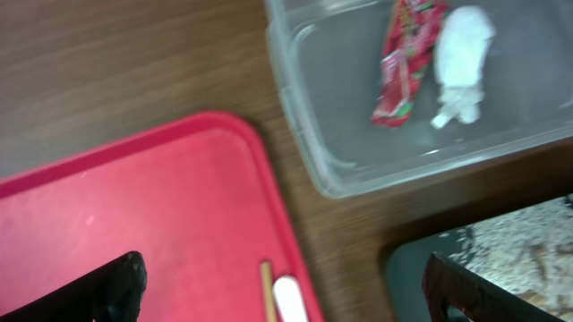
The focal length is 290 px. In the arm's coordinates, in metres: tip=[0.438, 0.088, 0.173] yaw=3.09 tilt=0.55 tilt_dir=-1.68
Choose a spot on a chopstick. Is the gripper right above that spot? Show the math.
Chopstick: at (265, 265)
Going straight down, the gripper lands at: (277, 222)
Gap right in the image ≈ -0.011 m
Gap up in the image ≈ -0.039 m
Image right, in the arm's axes = (cos(yaw), sin(yaw)) = (cos(3.09), sin(3.09)) = (-0.999, 0.052)
Image up, in the arm's axes = (-sin(yaw), cos(yaw)) = (-0.052, -0.999)
Move = gap right · image right + gap up · image up = -0.011 · (-0.999, 0.052) + (-0.039) · (-0.052, -0.999) = (0.013, 0.038) m
Goal = tip + move = (0.438, 0.088) + (0.013, 0.038) = (0.451, 0.126) m
Length of the move = √(0.013² + 0.038²) = 0.040 m
Lined up (within 0.02 m)? 0.040 ≥ 0.02, so no
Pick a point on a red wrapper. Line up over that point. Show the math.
Red wrapper: at (418, 14)
Going straight down, the gripper lands at: (277, 222)
Gap right in the image ≈ 0.131 m
Gap up in the image ≈ 0.196 m
Image right, in the arm's axes = (cos(yaw), sin(yaw)) = (cos(3.09), sin(3.09)) = (-0.999, 0.052)
Image up, in the arm's axes = (-sin(yaw), cos(yaw)) = (-0.052, -0.999)
Move = gap right · image right + gap up · image up = 0.131 · (-0.999, 0.052) + 0.196 · (-0.052, -0.999) = (-0.141, -0.189) m
Goal = tip + move = (0.438, 0.088) + (-0.141, -0.189) = (0.297, -0.101) m
Length of the move = √((-0.141)² + (-0.189)²) = 0.236 m
Lined up before the move (within 0.02 m)? 0.236 ≥ 0.02, so no
